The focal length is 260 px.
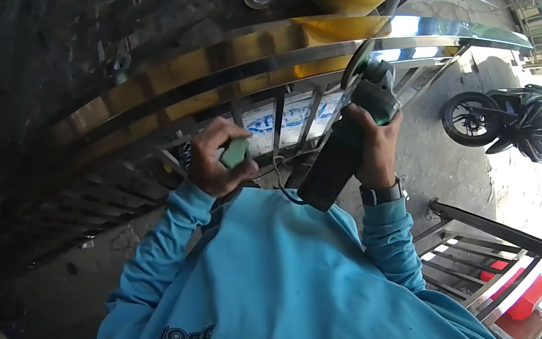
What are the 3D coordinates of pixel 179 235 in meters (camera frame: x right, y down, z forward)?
(-0.140, 0.096, 0.357)

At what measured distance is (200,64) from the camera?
251.5 centimetres

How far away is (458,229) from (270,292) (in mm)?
2073

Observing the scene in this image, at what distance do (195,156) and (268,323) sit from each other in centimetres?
25.5

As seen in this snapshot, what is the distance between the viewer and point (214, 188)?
0.358m

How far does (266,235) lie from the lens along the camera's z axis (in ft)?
1.226

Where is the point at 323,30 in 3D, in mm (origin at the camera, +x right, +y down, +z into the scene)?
(136, -394, 628)

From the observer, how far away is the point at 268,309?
221mm

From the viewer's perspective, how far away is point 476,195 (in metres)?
1.687

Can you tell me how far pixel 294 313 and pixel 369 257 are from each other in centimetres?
21.4

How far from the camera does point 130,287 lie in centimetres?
29.8

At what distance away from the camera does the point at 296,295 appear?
0.247m

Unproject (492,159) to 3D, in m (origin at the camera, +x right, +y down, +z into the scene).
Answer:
(2.028, -0.158, 1.690)

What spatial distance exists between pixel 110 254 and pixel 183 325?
1.535 meters

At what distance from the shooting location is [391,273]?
13.55 inches

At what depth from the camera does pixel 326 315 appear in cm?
21.3
